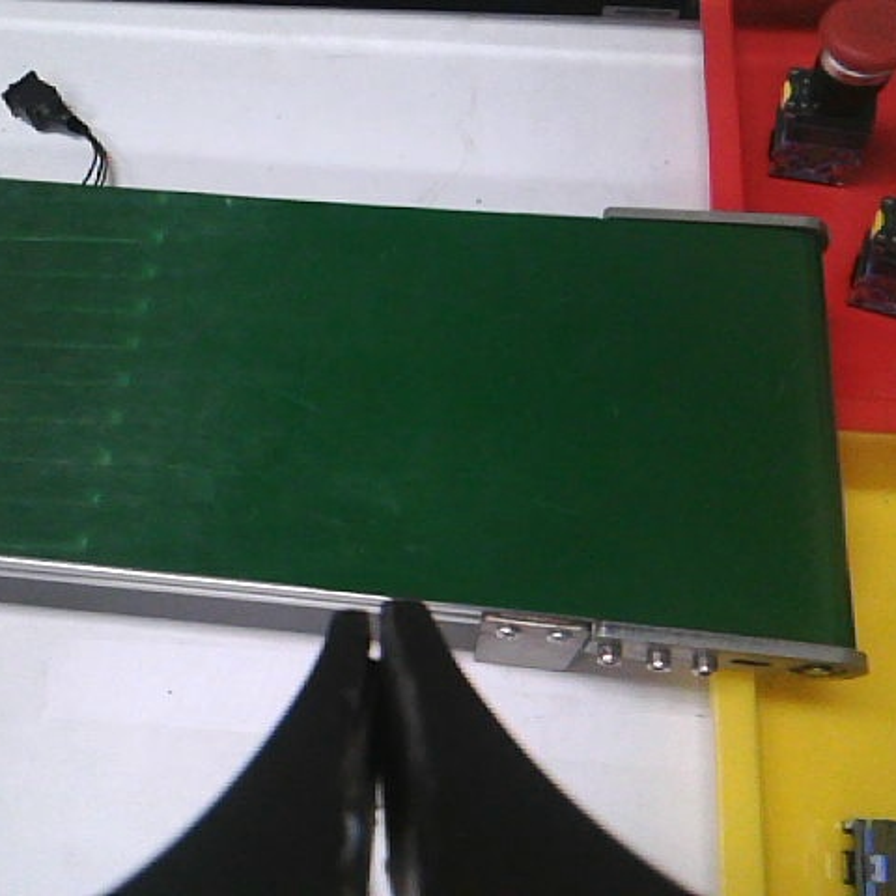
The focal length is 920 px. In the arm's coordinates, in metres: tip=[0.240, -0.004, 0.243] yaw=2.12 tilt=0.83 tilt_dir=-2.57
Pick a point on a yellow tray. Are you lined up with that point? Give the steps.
Yellow tray: pixel (814, 755)
Where the gripper would land if it went straight down: (414, 799)
Offset right in the image: about 0.138 m
Offset up in the image: about 0.017 m
Image right, in the arm's axes = (cos(yaw), sin(yaw)) = (cos(2.12), sin(2.12)) = (-0.522, 0.853)
Image up, in the arm's axes = (-sin(yaw), cos(yaw)) = (-0.853, -0.522)
Move = offset right * image right + offset up * image up = 0.138 * (-0.522, 0.853) + 0.017 * (-0.853, -0.522) = (-0.087, 0.109) m
Target = tip + move = (0.240, -0.004) + (-0.087, 0.109) = (0.153, 0.105) m
Length of the move = sqrt((-0.087)^2 + 0.109^2) = 0.139 m
Lined up (within 0.02 m)? 0.139 >= 0.02, so no
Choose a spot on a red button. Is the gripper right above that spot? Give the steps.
Red button: pixel (872, 36)
Where the gripper would land if it went straight down: (414, 799)
Offset right in the image: about 0.186 m
Offset up in the image: about 0.268 m
Image right, in the arm's axes = (cos(yaw), sin(yaw)) = (cos(2.12), sin(2.12)) = (-0.522, 0.853)
Image up, in the arm's axes = (-sin(yaw), cos(yaw)) = (-0.853, -0.522)
Move = offset right * image right + offset up * image up = 0.186 * (-0.522, 0.853) + 0.268 * (-0.853, -0.522) = (-0.326, 0.019) m
Target = tip + move = (0.240, -0.004) + (-0.326, 0.019) = (-0.086, 0.015) m
Length of the move = sqrt((-0.326)^2 + 0.019^2) = 0.327 m
Lined up (within 0.02 m)? 0.327 >= 0.02, so no
